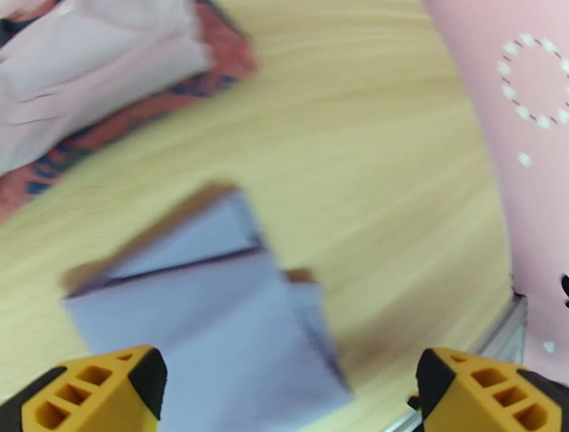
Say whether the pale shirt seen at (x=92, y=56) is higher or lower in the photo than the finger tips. In the photo, the pale shirt seen at (x=92, y=56) appears higher than the finger tips.
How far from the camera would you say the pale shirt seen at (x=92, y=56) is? The picture puts the pale shirt seen at (x=92, y=56) at a depth of 17.5 centimeters.
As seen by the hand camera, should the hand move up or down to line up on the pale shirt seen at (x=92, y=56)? Going by the hand-eye camera, the hand must shift toward the pale shirt seen at (x=92, y=56) up.
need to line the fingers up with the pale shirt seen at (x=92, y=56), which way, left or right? Relative to the end effector, the pale shirt seen at (x=92, y=56) falls on the left.
